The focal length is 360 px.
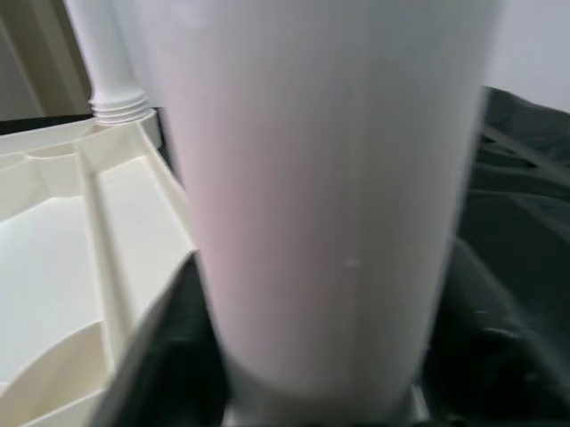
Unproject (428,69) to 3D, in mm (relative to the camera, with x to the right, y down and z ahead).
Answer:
(18, -18, 45)

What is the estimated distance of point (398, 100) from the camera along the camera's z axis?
0.046m

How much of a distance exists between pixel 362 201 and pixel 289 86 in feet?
0.062

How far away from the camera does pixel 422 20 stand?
43 mm

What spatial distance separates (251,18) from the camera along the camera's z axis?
1.62 inches

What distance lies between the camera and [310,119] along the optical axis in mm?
45

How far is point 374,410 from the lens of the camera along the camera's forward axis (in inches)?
2.36

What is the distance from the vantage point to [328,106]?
4.4 cm

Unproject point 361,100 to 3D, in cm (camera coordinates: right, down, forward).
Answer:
(0.9, -1.4, 4.4)

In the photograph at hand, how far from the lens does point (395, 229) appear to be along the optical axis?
0.181 ft

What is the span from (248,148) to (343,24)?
0.019 m

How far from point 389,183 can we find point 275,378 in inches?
1.38

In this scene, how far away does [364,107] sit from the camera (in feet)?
0.147

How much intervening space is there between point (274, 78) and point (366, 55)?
0.037 ft

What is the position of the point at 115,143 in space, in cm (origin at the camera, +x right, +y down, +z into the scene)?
(-14.1, -5.6, 29.7)

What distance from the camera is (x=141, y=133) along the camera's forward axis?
29.2 centimetres
